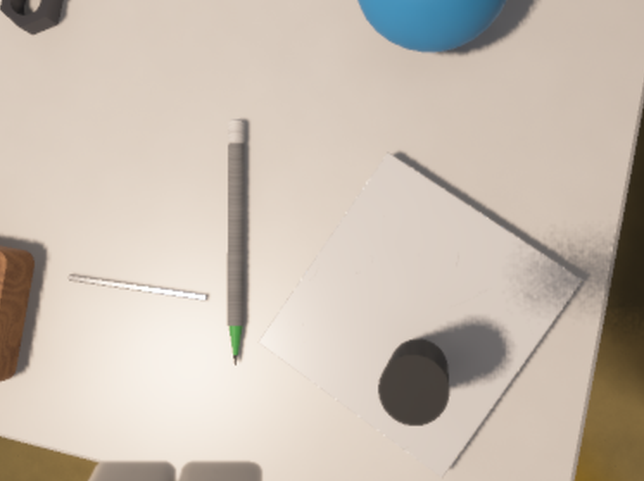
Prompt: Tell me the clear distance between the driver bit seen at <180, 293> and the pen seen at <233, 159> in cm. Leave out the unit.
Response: 1.1

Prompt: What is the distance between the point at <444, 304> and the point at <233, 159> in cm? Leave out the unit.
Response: 11.8

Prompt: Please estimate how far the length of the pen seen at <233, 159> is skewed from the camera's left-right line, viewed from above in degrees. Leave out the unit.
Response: 90

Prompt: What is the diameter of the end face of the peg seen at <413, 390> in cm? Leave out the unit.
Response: 2.5

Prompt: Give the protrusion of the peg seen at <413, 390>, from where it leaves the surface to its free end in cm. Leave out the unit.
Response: 6.4

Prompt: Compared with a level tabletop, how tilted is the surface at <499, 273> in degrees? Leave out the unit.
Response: 0

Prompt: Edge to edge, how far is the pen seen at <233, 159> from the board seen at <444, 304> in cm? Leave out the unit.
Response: 1.0

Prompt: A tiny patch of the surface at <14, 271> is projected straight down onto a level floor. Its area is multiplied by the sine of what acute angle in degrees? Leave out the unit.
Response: 0

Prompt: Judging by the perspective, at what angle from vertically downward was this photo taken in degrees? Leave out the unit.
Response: 9

